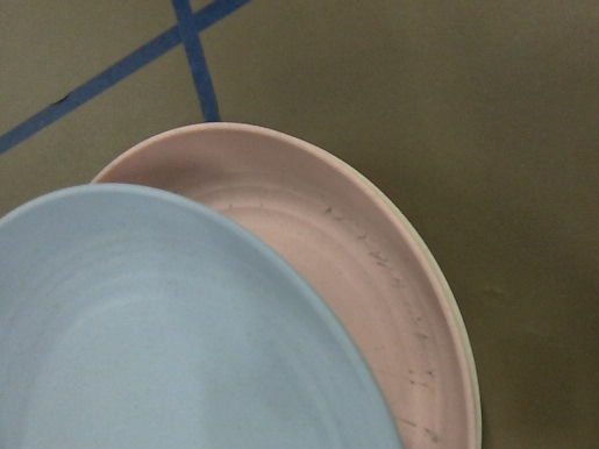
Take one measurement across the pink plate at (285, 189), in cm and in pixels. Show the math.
Real size: about 16.7 cm
Edge pixels: (183, 128), (480, 442)
Size in the image = sqrt((480 - 183)^2 + (442 - 128)^2) = 432 px
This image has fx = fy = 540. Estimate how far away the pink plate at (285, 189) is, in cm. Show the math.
Distance = focal length * real size / size in the image = 540 * 16.7 / 432 = 20.9 cm
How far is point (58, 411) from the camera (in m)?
0.21
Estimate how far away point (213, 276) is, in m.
0.19
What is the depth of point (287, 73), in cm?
24.1
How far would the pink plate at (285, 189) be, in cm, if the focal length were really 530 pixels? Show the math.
Distance = focal length * real size / size in the image = 530 * 16.7 / 432 = 20.5 cm
